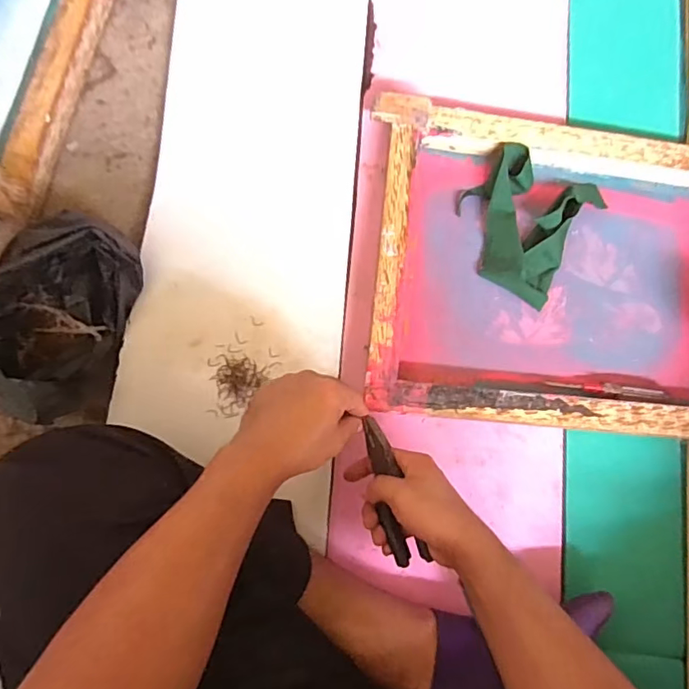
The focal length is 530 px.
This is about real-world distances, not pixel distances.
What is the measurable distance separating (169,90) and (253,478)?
0.49 metres

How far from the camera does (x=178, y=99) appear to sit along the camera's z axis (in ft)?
2.21

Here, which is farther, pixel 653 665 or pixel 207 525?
pixel 653 665

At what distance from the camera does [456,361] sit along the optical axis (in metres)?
0.62

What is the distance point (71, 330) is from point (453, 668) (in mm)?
518

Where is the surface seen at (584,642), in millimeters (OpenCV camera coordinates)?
(183, 228, 374)

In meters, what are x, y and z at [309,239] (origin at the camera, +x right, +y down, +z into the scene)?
(-0.037, -0.123, 0.653)

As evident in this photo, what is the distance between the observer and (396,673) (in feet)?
1.58

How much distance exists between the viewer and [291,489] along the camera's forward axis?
57.8 cm

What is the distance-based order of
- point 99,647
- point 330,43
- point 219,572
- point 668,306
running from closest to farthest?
point 99,647
point 219,572
point 668,306
point 330,43

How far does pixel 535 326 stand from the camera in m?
0.62

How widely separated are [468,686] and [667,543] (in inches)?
11.31

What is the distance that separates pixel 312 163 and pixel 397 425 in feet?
1.10

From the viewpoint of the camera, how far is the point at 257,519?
0.42 metres

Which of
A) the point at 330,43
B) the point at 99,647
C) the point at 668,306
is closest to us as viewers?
the point at 99,647

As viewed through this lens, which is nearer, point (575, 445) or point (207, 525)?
point (207, 525)

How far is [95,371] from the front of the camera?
59.4 centimetres

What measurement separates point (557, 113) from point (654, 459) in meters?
0.46

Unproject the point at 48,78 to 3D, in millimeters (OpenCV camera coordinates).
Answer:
(-318, -288, 646)

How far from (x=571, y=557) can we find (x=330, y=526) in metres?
0.28

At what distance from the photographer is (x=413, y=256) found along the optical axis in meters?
0.64

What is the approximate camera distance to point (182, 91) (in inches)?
26.68

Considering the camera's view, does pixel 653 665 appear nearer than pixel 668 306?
Yes
